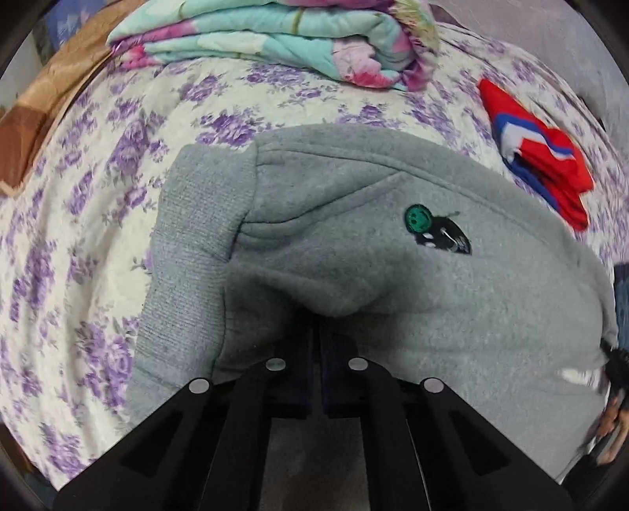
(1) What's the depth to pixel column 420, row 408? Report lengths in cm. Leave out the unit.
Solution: 6.2
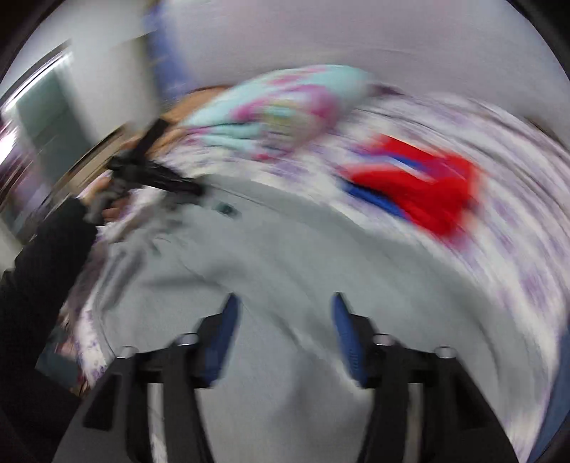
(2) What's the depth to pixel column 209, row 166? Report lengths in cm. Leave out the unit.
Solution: 45.8
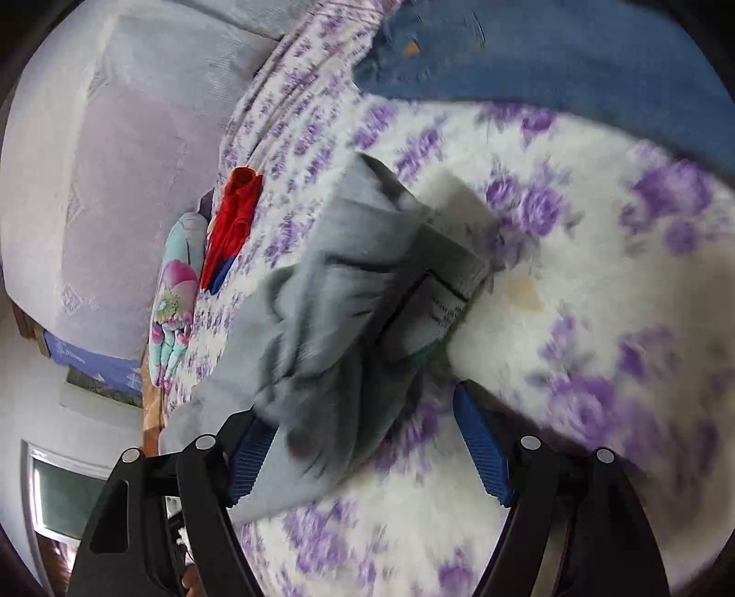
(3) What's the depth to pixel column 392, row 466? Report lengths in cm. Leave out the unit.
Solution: 11.9
